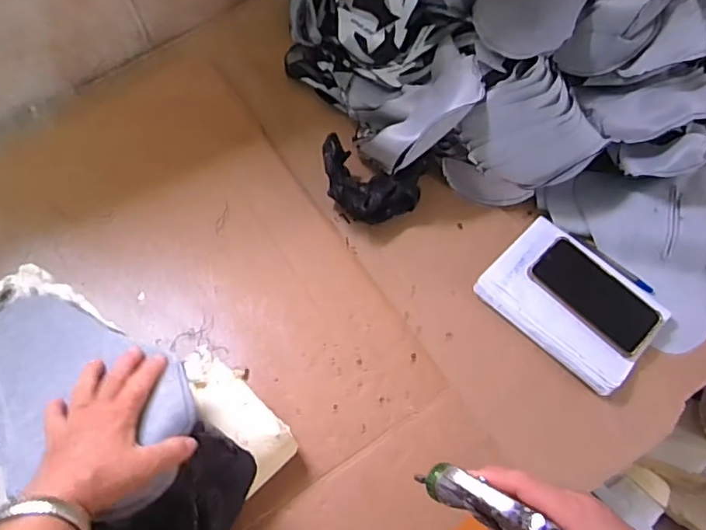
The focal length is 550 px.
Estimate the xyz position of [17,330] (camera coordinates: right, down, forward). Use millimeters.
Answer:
(-355, 72, 582)

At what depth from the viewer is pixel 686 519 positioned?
3.997 ft

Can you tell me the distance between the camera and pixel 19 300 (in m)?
0.611

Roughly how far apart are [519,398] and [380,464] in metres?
0.190

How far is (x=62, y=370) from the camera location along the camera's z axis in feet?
1.765

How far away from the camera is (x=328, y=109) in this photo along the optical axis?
0.814m

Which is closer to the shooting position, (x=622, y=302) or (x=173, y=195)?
(x=622, y=302)

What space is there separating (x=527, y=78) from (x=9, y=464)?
0.704 metres

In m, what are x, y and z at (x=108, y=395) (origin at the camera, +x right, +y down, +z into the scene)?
(-0.214, 0.117, 0.475)

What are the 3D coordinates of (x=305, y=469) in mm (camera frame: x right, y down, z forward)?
(-53, 231, 595)

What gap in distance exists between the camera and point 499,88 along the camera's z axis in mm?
705

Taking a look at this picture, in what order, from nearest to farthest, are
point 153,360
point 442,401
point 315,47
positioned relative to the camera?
point 153,360, point 442,401, point 315,47

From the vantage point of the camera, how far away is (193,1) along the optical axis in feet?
2.796

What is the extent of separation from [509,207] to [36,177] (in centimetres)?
66.0

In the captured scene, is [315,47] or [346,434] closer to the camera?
[346,434]

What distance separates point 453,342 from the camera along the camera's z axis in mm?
679

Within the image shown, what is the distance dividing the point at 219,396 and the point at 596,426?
0.442 meters

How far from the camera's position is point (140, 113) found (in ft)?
2.733

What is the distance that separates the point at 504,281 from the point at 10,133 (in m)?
0.737

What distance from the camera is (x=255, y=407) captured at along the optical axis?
1.890ft

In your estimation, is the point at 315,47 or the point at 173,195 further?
the point at 315,47

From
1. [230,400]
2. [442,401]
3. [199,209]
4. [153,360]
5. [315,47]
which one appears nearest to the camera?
[153,360]

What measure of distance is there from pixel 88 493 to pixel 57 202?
0.492 m
